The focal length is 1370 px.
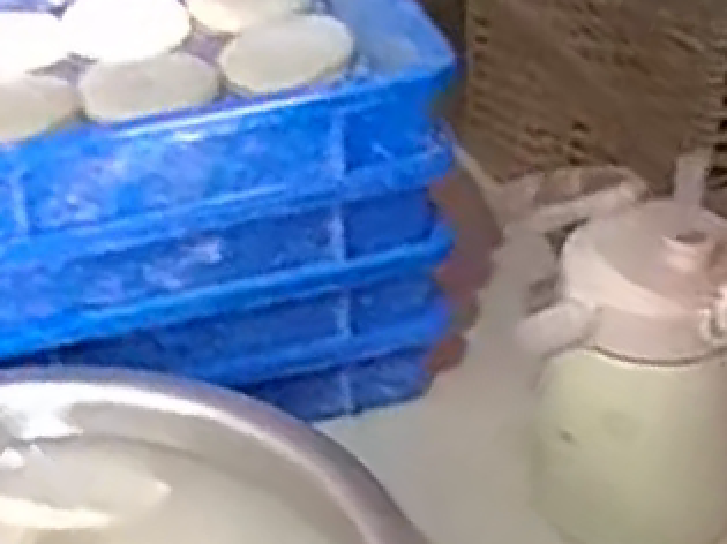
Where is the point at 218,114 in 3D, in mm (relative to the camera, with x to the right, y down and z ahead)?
(-73, -78, 683)

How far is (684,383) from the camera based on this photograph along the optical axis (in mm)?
674

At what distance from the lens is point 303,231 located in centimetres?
74.1

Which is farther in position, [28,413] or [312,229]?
[312,229]

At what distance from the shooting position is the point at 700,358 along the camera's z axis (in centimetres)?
66.3

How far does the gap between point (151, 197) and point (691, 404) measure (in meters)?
0.285

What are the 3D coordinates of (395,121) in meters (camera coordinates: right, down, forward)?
(0.015, -0.077, 0.723)

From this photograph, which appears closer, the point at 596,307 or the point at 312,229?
the point at 596,307

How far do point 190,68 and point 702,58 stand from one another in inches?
21.42

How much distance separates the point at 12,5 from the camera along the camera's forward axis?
912 millimetres

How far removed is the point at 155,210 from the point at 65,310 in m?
0.078

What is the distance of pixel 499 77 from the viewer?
1.728 meters

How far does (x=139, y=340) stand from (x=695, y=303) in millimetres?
298

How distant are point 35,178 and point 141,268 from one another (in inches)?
3.36

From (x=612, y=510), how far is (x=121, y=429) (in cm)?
25.2

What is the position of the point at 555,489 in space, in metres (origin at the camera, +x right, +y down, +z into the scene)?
(0.100, 0.115, 0.733)

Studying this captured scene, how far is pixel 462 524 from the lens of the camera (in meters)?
0.993

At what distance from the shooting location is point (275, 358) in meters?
0.799

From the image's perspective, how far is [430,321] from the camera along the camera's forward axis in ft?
2.688

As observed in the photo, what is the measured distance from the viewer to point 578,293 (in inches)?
26.44
